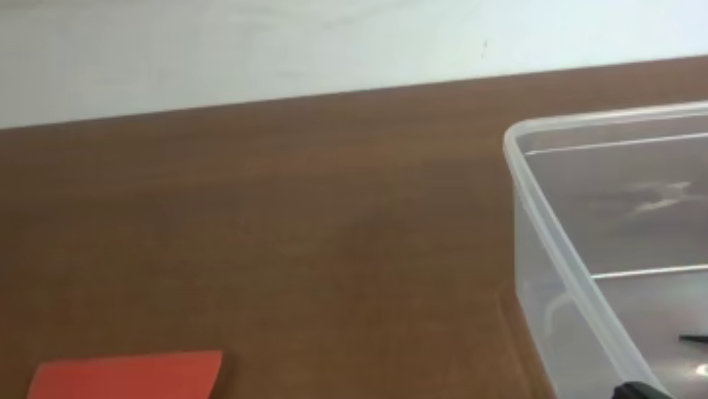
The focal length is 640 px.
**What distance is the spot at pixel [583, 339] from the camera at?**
Approximately 22.6 centimeters

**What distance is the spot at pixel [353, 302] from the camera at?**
Approximately 36.6 centimeters

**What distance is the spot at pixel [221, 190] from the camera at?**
Approximately 48.3 centimeters

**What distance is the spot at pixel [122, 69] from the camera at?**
Approximately 59.1 centimeters

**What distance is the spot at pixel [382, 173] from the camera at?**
Approximately 48.8 centimeters

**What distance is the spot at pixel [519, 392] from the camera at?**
Approximately 30.5 centimeters

